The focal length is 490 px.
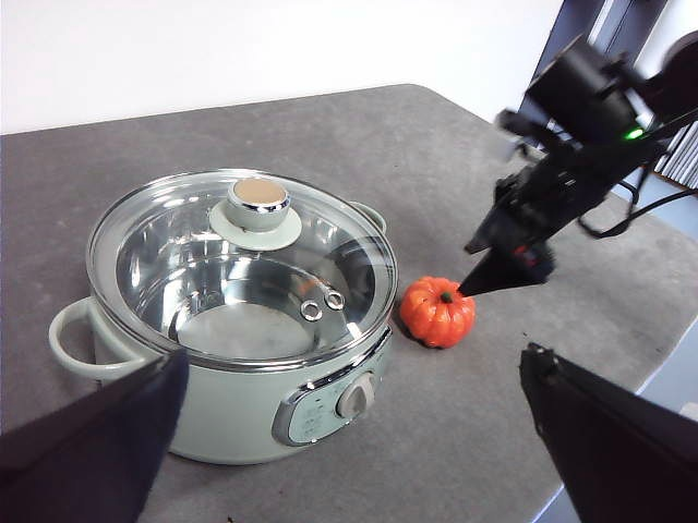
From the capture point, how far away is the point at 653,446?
0.275 ft

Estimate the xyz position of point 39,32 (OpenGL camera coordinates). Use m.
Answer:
(-0.426, 0.310, -0.664)

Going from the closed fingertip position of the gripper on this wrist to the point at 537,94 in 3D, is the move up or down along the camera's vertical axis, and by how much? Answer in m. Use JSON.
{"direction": "up", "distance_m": 0.161}

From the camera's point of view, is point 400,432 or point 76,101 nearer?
point 400,432

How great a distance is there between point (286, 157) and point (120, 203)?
0.417 metres

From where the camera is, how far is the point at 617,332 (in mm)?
634

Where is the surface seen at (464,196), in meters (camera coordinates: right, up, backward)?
(0.178, 0.110, -0.826)

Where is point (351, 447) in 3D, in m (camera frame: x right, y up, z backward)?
(-0.005, -0.164, -0.439)

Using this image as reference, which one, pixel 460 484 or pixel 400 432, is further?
pixel 400 432

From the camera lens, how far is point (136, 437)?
0.103 m

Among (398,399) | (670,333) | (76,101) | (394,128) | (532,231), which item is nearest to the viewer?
(532,231)

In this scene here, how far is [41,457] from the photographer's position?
7.9cm

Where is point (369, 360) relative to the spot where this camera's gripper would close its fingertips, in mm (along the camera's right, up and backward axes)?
(9, -45, -230)

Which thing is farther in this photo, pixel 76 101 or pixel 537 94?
pixel 76 101

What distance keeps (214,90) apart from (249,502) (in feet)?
2.439

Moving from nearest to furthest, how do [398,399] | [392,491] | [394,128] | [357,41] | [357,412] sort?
[357,412]
[392,491]
[398,399]
[394,128]
[357,41]

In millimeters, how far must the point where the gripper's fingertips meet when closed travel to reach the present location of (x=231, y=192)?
262

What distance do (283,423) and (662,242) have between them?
0.763 metres

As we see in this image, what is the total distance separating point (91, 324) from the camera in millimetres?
352

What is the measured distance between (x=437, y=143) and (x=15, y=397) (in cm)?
78.9

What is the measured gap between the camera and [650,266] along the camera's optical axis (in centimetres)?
77.0

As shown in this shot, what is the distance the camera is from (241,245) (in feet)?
1.195

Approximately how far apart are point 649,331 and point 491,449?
0.326m

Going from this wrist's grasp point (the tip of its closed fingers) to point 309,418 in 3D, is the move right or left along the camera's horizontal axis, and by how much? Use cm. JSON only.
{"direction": "left", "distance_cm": 3.4}

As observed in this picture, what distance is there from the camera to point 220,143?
803 millimetres

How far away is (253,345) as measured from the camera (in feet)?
1.599

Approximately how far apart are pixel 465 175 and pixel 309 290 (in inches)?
19.15
